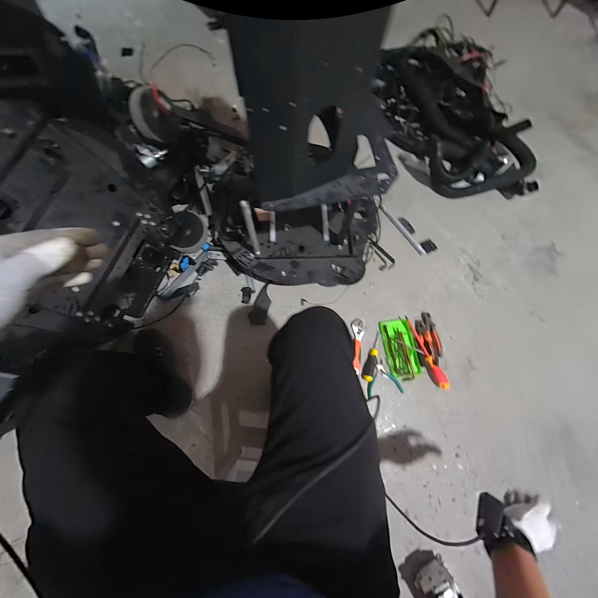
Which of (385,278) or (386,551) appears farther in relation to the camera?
(385,278)

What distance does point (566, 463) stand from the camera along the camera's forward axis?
0.774 metres

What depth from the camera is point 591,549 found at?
728 millimetres

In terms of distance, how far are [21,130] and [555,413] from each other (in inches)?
62.04

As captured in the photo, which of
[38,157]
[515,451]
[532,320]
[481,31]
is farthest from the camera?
[481,31]

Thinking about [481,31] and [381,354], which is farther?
[481,31]

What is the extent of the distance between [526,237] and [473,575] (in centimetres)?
110.3

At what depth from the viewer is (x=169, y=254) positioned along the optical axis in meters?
0.862

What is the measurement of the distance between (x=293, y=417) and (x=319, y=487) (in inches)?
3.40

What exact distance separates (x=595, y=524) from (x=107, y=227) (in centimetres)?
162.5

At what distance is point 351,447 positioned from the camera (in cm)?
33.4

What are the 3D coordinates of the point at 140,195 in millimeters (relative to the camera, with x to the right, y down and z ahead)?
(-458, -297, 727)

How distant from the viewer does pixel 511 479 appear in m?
0.750

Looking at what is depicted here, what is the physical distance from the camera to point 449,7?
5.027ft

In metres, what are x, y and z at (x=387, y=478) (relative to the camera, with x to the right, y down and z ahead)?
(0.262, 0.533, 0.748)

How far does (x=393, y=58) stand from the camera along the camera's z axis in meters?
1.099

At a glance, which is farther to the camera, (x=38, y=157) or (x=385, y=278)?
(x=385, y=278)

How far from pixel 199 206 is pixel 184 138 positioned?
0.221 metres

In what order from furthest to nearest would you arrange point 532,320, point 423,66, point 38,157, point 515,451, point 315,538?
point 423,66 → point 532,320 → point 515,451 → point 38,157 → point 315,538

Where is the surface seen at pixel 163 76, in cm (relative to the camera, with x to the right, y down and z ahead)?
(-60.1, -98.9, 111.8)

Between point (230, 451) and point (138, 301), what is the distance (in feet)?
1.817

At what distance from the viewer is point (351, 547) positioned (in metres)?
0.286

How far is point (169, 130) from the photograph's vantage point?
821 mm
